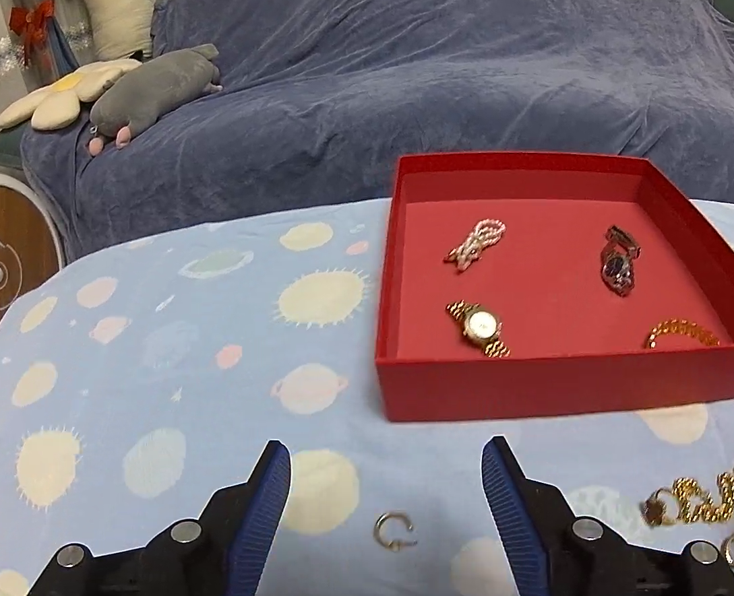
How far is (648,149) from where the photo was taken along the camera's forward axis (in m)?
0.702

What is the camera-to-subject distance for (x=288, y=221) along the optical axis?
1.306 ft

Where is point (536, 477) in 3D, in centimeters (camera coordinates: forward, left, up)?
(17.1, -7.9, -8.3)

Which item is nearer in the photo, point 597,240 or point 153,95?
point 597,240

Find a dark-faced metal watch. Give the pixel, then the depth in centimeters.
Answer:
(618, 262), 26.0 centimeters

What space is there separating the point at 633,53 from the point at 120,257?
1.315 metres

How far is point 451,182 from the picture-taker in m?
0.367

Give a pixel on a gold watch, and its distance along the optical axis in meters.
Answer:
[480,325], 0.236 meters

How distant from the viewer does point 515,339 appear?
0.788ft

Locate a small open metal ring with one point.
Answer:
(393,532)

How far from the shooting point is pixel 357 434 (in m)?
0.207

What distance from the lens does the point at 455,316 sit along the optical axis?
10.13 inches

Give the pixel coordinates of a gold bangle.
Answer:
[682,335]

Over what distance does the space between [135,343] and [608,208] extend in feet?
1.405

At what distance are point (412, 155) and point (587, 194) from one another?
17.0 centimetres

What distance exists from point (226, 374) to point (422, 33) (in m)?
1.098

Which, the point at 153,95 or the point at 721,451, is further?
the point at 153,95

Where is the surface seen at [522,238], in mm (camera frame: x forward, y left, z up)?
(320, -124, 51)

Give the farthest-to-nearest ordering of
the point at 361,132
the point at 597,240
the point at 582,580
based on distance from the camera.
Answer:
the point at 361,132 → the point at 597,240 → the point at 582,580

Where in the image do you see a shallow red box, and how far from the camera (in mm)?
[574, 386], 176 mm

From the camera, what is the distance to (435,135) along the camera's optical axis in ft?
2.540

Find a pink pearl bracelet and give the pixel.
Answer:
[476, 239]

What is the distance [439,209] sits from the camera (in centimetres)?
36.9
